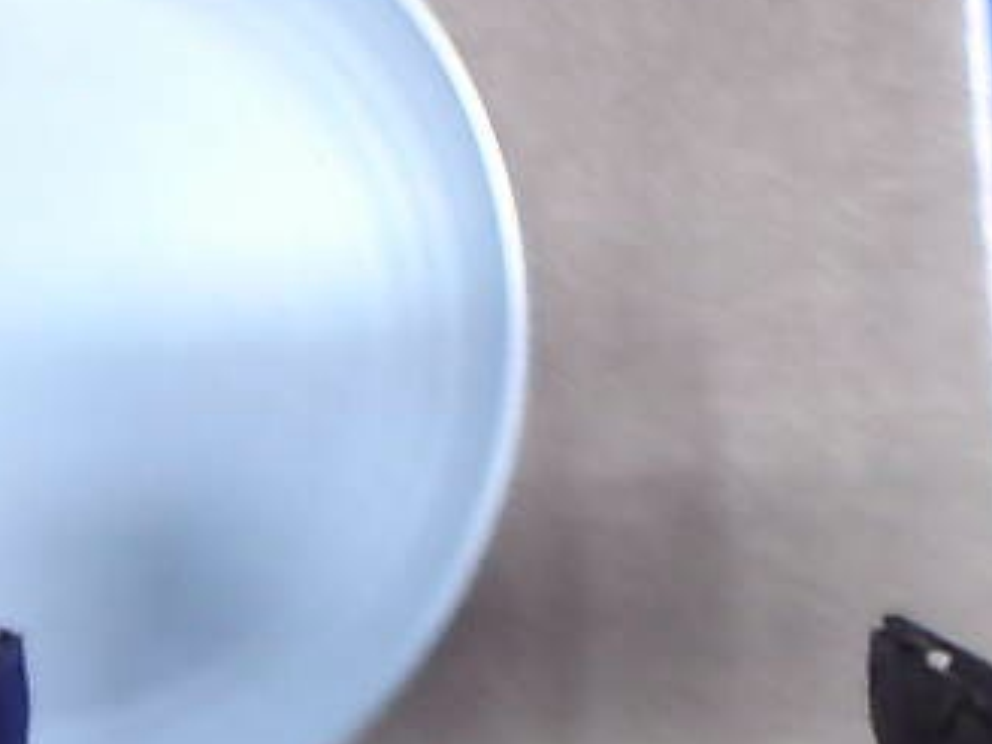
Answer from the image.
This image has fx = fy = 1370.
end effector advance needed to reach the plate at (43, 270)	14.2 cm.
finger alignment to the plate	7.9 cm to the left; 0.1 cm up.
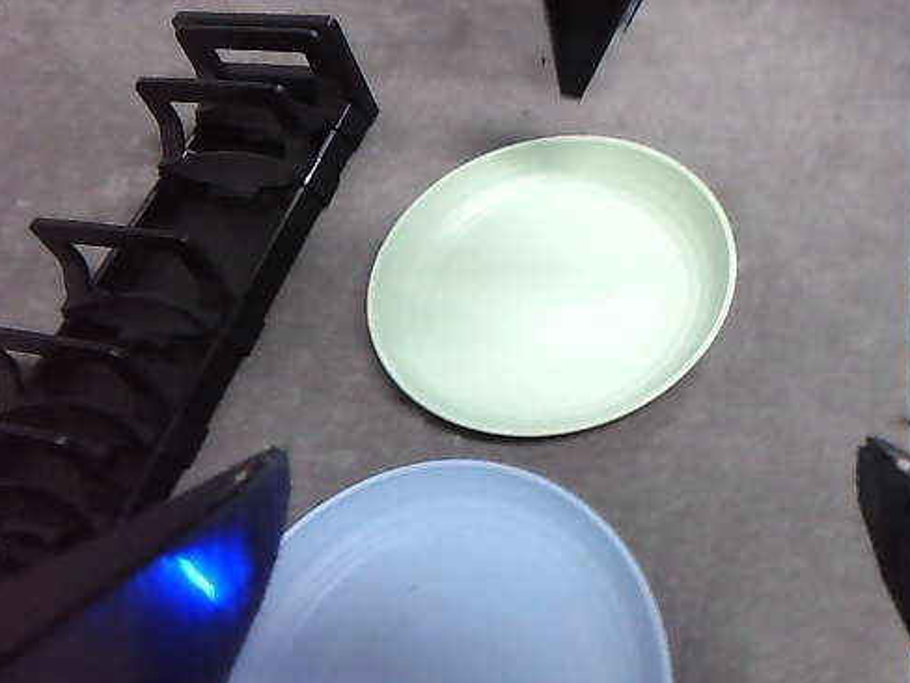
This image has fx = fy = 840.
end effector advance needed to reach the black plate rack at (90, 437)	26.3 cm.
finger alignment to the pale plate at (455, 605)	5.3 cm to the left; 18.8 cm down.
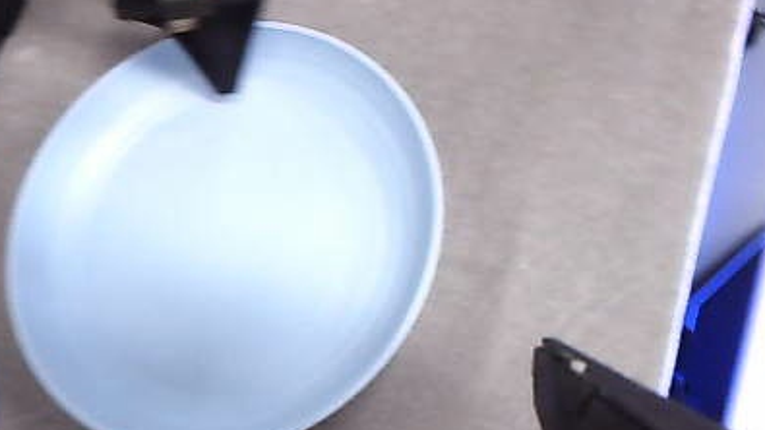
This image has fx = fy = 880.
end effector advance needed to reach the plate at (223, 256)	25.1 cm.
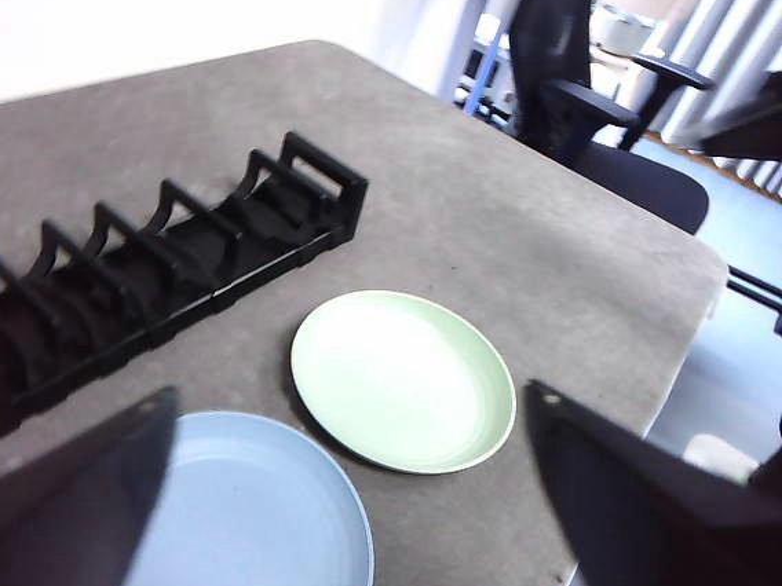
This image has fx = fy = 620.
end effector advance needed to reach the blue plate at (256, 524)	22.7 cm.
